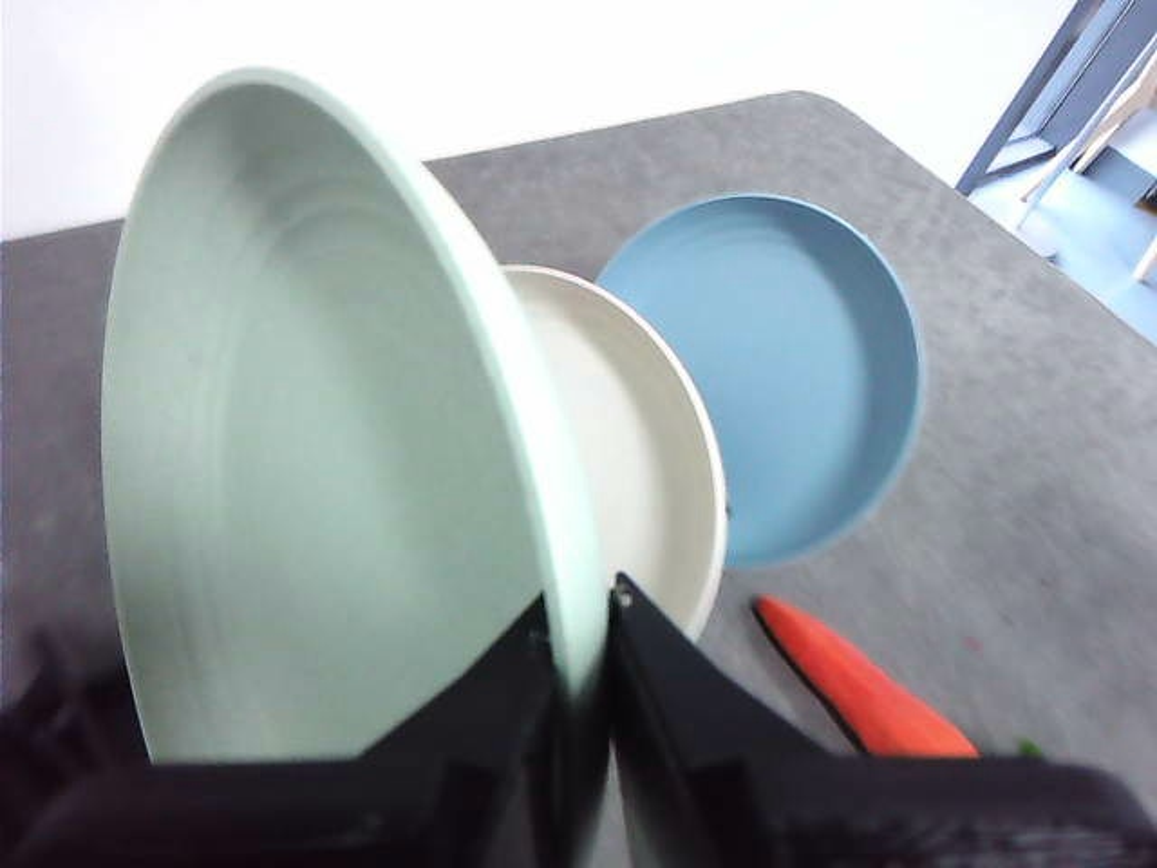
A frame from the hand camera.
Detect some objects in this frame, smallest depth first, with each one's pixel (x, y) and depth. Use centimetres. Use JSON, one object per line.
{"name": "white plate", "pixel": [649, 454], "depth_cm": 33.3}
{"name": "red carrot", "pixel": [886, 718], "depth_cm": 41.9}
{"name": "blue plate", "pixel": [798, 340], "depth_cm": 44.2}

